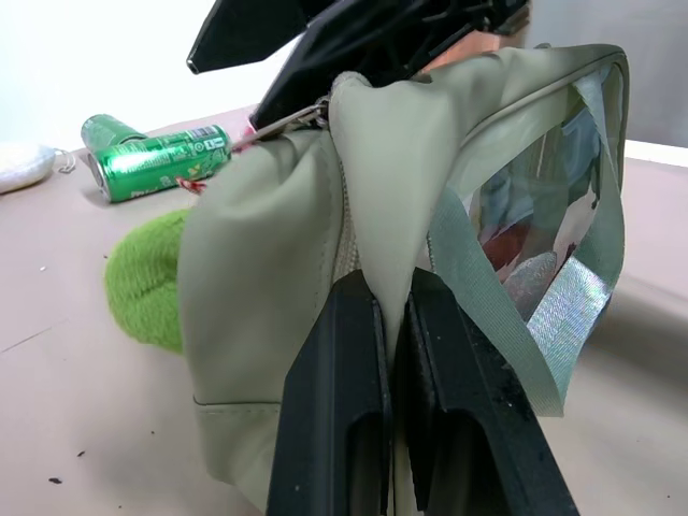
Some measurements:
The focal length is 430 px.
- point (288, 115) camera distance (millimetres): 120
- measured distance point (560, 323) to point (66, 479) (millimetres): 231
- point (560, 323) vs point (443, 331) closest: point (443, 331)
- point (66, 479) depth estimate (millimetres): 181
